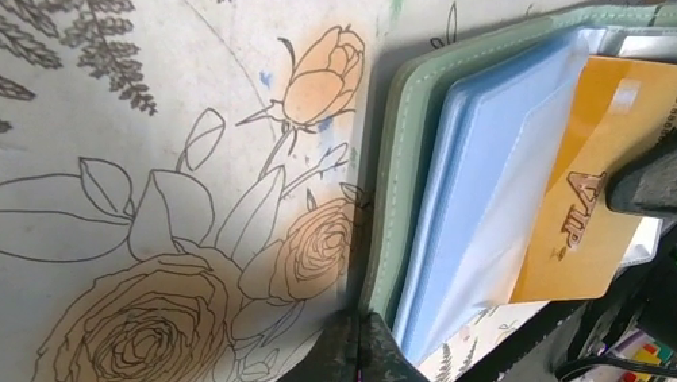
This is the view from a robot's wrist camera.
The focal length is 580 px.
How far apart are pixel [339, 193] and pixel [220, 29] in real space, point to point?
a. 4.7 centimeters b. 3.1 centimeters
a
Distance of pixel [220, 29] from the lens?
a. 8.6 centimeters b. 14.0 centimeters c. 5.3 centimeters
a
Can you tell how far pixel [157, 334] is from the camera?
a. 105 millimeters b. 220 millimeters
a
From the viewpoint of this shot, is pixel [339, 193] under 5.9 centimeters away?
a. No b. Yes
a
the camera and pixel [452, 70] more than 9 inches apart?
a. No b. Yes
a
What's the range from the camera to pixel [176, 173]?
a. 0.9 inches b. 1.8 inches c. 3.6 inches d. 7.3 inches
c
